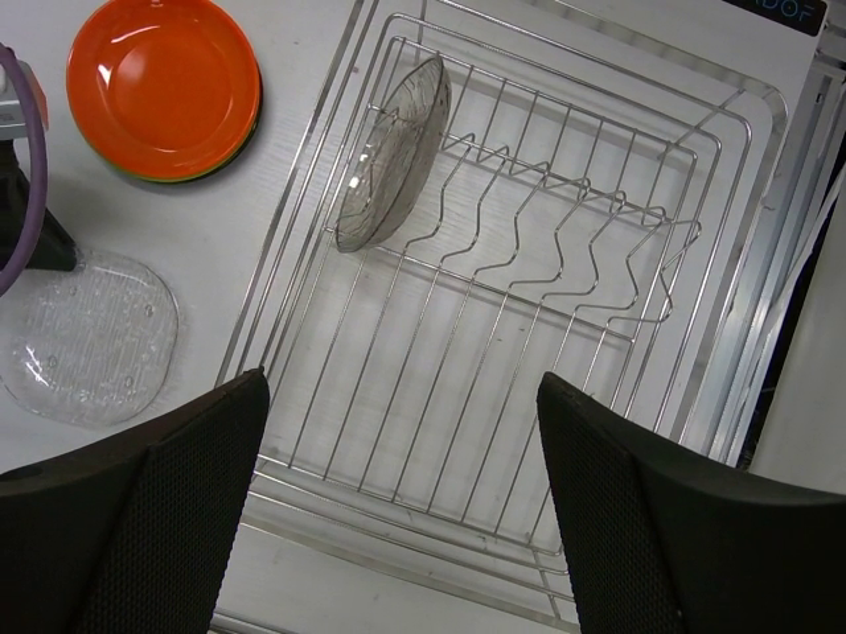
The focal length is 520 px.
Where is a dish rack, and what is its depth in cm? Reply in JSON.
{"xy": [569, 245], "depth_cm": 45.9}
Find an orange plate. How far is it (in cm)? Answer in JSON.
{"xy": [163, 71], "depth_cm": 42.6}
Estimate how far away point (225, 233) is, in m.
0.443
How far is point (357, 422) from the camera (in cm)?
45.0
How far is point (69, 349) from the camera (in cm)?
43.6
